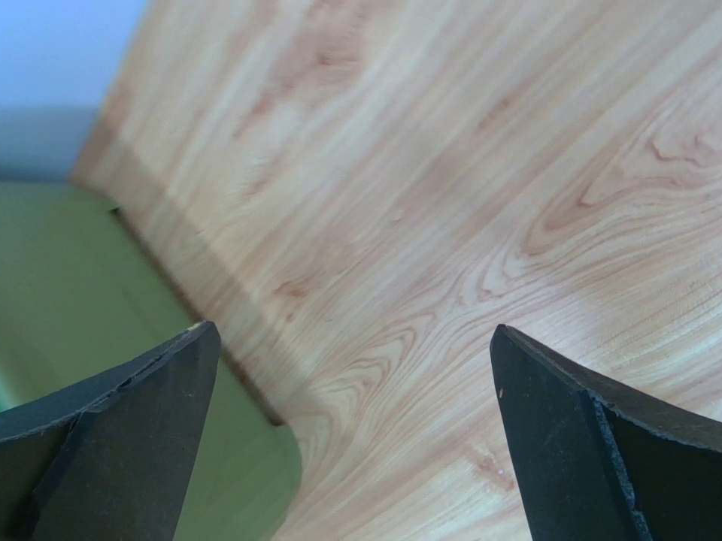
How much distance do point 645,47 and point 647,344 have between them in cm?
14.7

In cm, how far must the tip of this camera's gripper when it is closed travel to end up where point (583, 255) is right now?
16.7

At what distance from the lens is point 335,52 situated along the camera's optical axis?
1.006 ft

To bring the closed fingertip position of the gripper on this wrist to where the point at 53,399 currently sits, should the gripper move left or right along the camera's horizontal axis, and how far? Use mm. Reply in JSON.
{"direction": "left", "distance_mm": 54}

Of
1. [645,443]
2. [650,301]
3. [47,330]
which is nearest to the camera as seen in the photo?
[645,443]

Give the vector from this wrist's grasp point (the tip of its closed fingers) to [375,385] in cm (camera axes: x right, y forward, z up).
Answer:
(1.2, 18.7, -5.9)

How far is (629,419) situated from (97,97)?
1.497 feet

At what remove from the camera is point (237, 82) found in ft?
1.13

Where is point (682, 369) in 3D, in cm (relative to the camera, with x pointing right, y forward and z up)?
(16.5, 24.8, -5.1)

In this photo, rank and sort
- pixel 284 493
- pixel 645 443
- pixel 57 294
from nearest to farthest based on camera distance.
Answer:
1. pixel 645 443
2. pixel 57 294
3. pixel 284 493

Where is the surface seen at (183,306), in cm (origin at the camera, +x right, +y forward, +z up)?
(-15.1, 41.1, -3.0)

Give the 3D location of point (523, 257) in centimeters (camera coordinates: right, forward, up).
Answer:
(9.1, 27.6, 0.7)

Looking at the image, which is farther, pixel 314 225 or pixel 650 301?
pixel 314 225

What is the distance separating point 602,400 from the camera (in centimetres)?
8.7

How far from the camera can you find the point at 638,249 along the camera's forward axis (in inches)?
9.77

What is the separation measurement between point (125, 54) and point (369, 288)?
0.28 m

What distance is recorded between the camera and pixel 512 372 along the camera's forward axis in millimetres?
128

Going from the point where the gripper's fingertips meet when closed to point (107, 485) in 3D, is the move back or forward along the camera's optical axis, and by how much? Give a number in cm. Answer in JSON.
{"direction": "back", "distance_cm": 6.6}

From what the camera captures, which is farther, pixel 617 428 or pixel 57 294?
pixel 57 294

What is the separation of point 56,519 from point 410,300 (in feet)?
0.84

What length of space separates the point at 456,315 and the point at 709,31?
0.19m

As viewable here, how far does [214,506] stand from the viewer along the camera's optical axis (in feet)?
0.94

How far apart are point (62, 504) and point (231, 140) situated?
12.54 inches

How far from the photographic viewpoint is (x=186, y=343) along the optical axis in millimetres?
122

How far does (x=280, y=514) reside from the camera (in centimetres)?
34.3

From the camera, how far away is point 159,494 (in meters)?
0.10
